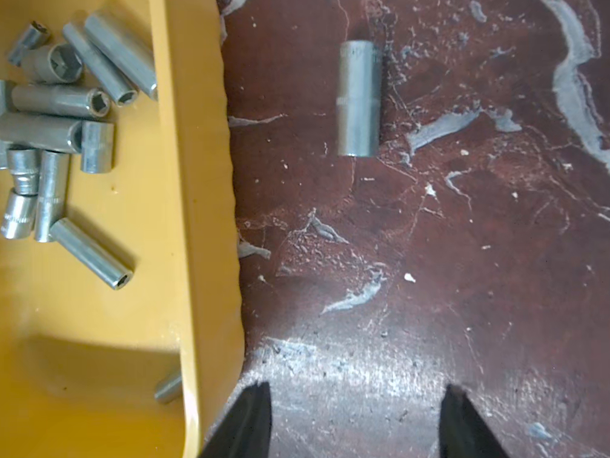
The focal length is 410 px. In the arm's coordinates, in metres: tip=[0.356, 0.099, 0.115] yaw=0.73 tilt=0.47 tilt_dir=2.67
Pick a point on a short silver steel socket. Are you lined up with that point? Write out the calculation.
Short silver steel socket: pixel (69, 236)
Going straight down, the gripper lands at: (392, 281)
Gap right in the image ≈ -0.169 m
Gap up in the image ≈ 0.016 m
Image right, in the arm's axes = (cos(yaw), sin(yaw)) = (cos(0.73), sin(0.73)) = (0.745, 0.667)
Image up, in the arm's axes = (-sin(yaw), cos(yaw)) = (-0.667, 0.745)
Move = gap right × image right + gap up × image up = -0.169 × (0.745, 0.667) + 0.016 × (-0.667, 0.745) = (-0.137, -0.101) m
Target = tip + move = (0.356, 0.099) + (-0.137, -0.101) = (0.219, -0.002) m
Length of the move = √((-0.137)² + (-0.101)²) = 0.170 m
Lined up (within 0.02 m)? 0.170 ≥ 0.02, so no
